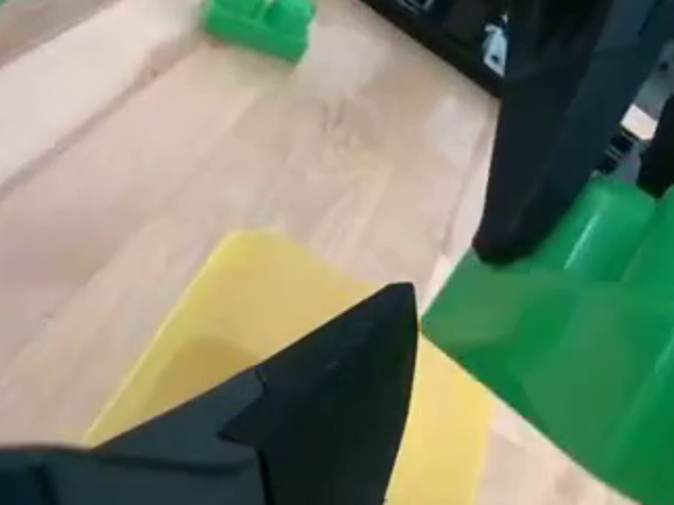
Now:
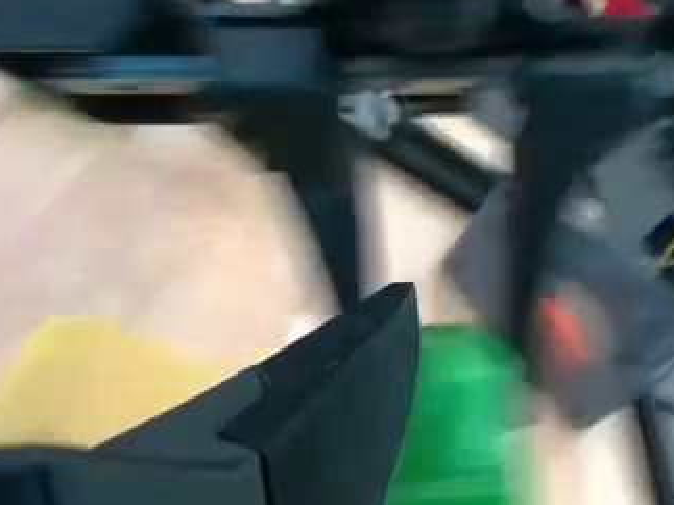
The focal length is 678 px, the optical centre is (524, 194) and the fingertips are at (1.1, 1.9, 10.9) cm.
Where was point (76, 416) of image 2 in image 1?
[251, 319]
